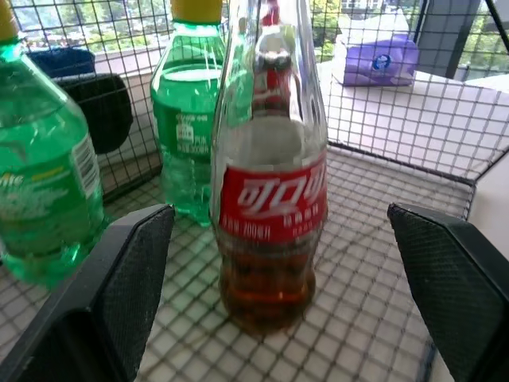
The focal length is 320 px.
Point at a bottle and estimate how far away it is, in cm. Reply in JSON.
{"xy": [269, 182], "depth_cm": 11.6}
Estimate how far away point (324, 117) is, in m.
0.125
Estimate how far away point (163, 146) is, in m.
0.212
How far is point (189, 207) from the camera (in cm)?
23.4
